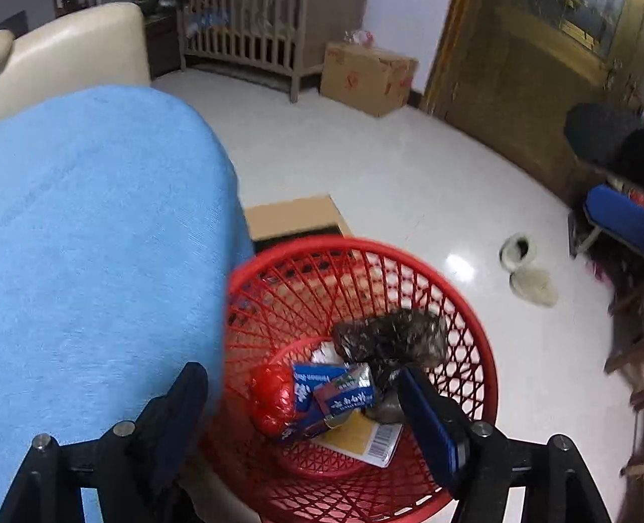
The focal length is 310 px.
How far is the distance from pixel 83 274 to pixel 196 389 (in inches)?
6.34

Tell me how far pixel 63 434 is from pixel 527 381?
45.23 inches

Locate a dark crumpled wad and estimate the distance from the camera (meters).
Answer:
(390, 339), 0.275 meters

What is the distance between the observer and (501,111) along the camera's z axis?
1571 millimetres

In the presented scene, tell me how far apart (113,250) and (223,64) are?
7.837 ft

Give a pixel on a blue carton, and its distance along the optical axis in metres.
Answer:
[342,391], 0.220 metres

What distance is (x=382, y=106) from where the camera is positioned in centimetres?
165.1

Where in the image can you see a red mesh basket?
[366, 245]

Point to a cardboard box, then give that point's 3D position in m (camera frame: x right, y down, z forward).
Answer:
[366,77], at (0.273, -1.072, 1.551)

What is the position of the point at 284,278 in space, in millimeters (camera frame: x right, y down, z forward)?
(-34, 15, 277)

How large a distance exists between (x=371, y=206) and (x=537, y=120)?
54.86 inches

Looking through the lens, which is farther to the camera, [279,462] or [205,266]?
[279,462]

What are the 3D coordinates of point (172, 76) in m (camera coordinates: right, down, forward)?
(-1.151, -1.517, 1.939)

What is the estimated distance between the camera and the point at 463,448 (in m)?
0.064

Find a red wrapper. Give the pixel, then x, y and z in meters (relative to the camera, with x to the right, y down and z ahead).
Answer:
(271,398), at (-0.044, 0.122, 0.252)

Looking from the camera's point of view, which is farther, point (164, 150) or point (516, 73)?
point (516, 73)

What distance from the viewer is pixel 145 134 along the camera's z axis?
0.290 metres

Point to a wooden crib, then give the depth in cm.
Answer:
(250, 26), 146.4 cm

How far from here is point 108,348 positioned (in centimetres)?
14.9

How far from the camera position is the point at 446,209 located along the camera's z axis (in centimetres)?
127.8

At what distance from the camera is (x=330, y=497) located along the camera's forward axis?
201 millimetres

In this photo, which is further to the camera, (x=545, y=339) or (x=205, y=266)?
(x=545, y=339)

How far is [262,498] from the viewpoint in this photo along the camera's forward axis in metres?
0.153
